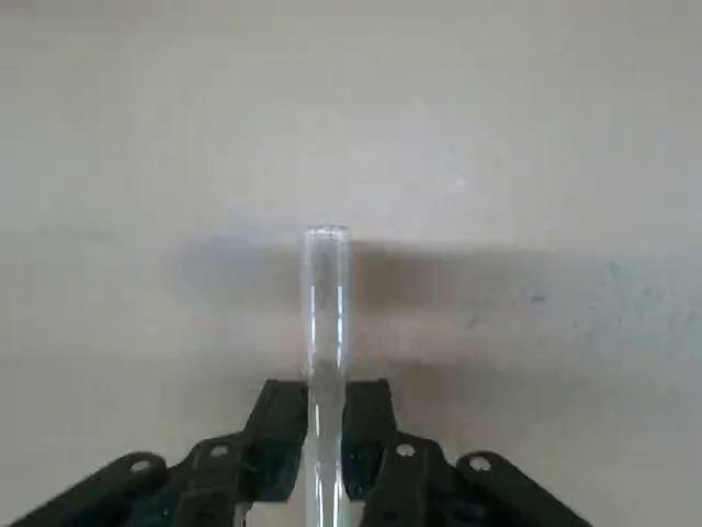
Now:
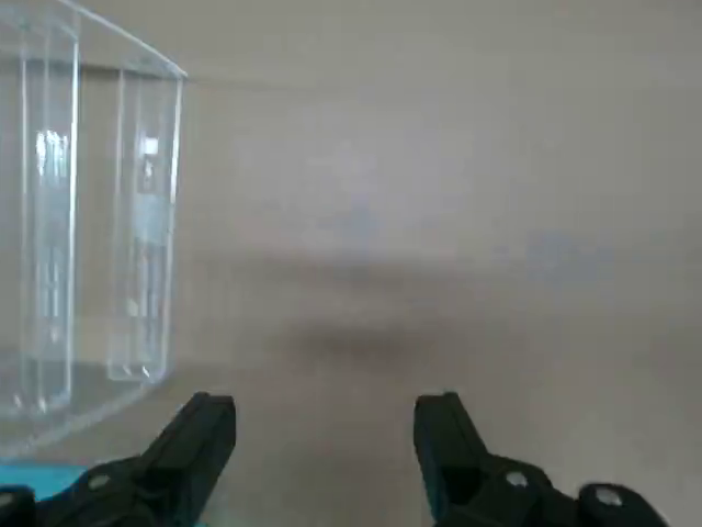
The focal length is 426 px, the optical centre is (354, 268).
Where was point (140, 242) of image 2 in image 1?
out of view
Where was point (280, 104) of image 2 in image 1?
[63, 28]
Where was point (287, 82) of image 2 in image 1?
out of view
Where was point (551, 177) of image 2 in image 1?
[646, 139]
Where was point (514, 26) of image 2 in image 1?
out of view
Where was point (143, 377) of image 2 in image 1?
out of view
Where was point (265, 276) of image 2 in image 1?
[65, 371]
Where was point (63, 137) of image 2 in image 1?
out of view
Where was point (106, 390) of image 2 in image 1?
out of view
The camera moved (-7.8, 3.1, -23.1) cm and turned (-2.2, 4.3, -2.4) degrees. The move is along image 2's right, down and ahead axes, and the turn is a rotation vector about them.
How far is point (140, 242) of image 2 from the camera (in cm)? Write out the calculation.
Same point in image 1: out of view, so can't triangulate
Depth ~ 43.6 cm
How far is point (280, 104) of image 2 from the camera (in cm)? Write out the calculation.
Same point in image 1: (63, 28)
Lens distortion: small
With the camera's turn undone = (63, 28) rotated by (2.2, -4.3, 2.4) degrees = (17, -22)
Shift in x = 17 - 280 = -263 px
Pixels from centre = 17 - 354 = -337 px
Depth = (focal length * move right - pixels from centre * move ahead) / shift = (426 * (-7.8) - (-337) * (-23.1)) / (-263) = (-3322.8 - 7784.7) / (-263) = -11107.5 / (-263) = 42.2 cm
